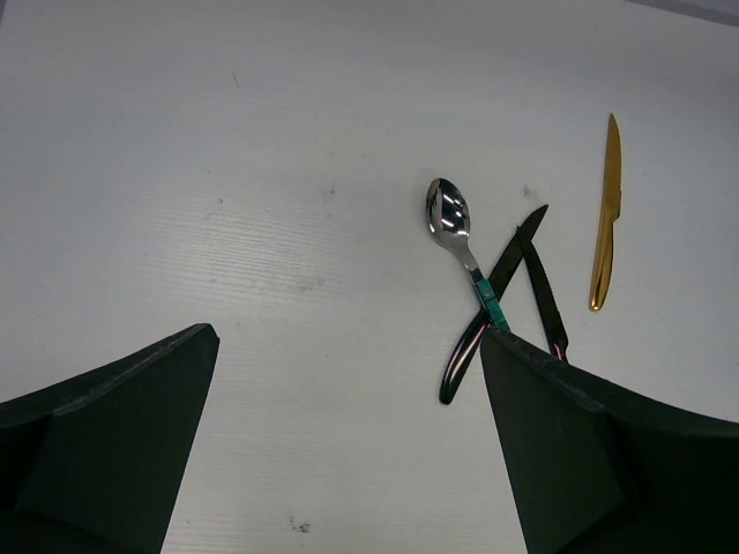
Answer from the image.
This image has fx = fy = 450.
Prompt: Would the gripper have to move left or right to meet the silver spoon? Reply in plain English.
Response: The answer is right.

Prompt: How much more must the gripper move forward for its fingers to be level with the silver spoon? In mm, please. Reply in plain English.
Response: About 214 mm, forward only.

Prompt: Estimate how far the slim gold knife at pixel (612,173) sits to the left or right of the gripper tips. In mm, please. Reply in plain English.
Response: Around 257 mm right.

Prompt: Could you estimate how far the black knife at pixel (512,256) is from the fingertips of the gripper? In mm, please. Reply in plain English.
Response: 303 mm, roughly.

Prompt: Measure the gap from the fingertips to the teal handle. In mm, please. Reply in plain English.
Response: 266 mm.

